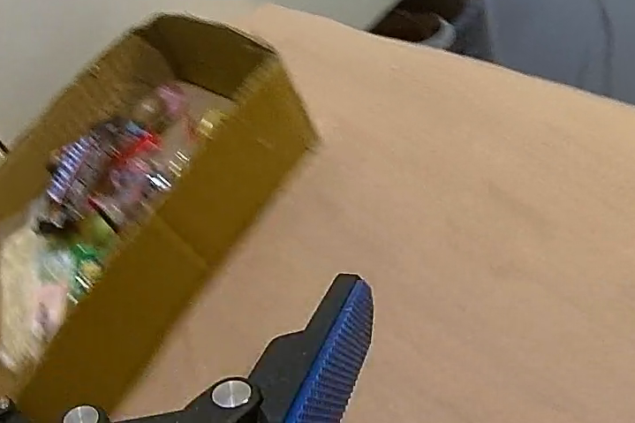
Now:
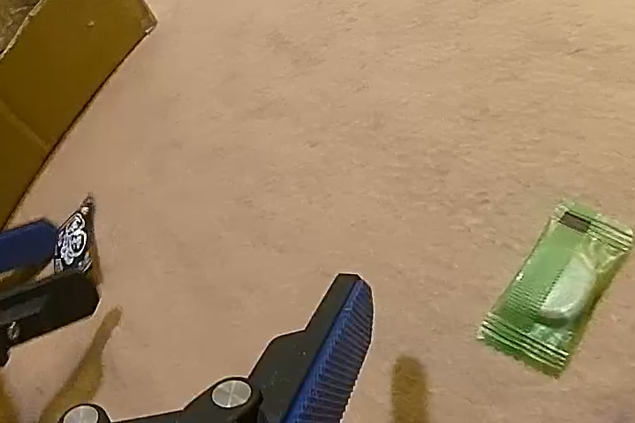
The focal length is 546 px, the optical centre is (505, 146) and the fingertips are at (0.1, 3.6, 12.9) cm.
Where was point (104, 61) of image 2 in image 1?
[272, 181]
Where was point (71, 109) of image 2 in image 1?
[235, 229]
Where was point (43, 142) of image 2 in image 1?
[202, 261]
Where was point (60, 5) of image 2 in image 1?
[236, 125]
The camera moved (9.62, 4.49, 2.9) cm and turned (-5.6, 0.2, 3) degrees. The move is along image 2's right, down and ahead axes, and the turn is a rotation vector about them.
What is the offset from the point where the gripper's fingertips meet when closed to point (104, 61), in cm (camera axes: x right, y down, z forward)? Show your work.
Same point in image 1: (272, 181)
Lens distortion: too large to triangulate
Depth by eye ≈ 23.5 cm
Right of the camera ≈ -21.8 cm
Down from the camera ≈ -4.7 cm
From the fingertips = (right, down, depth) − fingertips = (-21.8, -4.7, 23.5) − (0.1, 3.6, 12.9) = (-21.9, -8.3, 10.6) cm
If I closed now, would that point be between the fingertips? no
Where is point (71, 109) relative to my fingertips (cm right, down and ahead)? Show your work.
Same point in image 1: (235, 229)
Lens distortion: too large to triangulate
Depth by eye ≈ 22.2 cm
Right of the camera ≈ -23.2 cm
Down from the camera ≈ -2.0 cm
From the fingertips = (right, down, depth) − fingertips = (-23.2, -2.0, 22.2) − (0.1, 3.6, 12.9) = (-23.3, -5.6, 9.3) cm
If I closed now, would that point be between the fingertips? no
